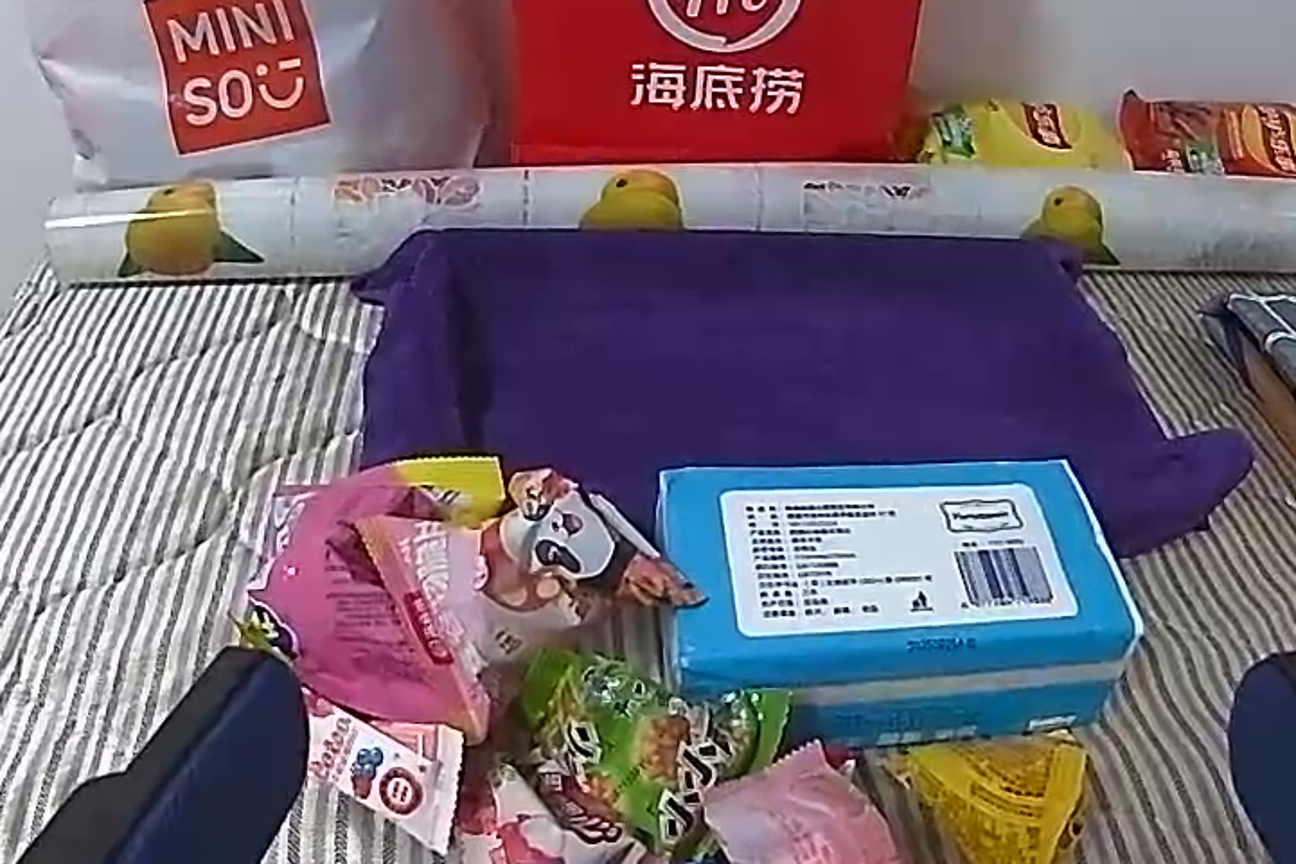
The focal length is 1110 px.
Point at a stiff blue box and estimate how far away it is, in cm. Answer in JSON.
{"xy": [914, 600], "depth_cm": 35.0}
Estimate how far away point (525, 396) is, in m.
0.498
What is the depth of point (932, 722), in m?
0.361
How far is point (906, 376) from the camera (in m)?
0.547
